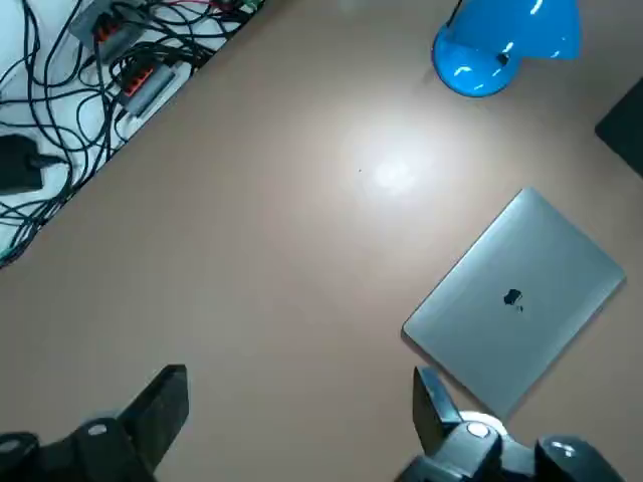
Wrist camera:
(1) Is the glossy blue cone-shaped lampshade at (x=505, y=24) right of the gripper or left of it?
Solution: right
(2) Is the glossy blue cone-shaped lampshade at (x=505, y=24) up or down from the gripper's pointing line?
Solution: Up.
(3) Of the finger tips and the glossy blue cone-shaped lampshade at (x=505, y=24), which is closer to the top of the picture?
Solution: The glossy blue cone-shaped lampshade at (x=505, y=24).
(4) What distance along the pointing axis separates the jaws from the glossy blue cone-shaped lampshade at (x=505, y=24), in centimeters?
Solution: 19.1 cm forward.
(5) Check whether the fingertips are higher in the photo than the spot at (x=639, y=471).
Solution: Yes.
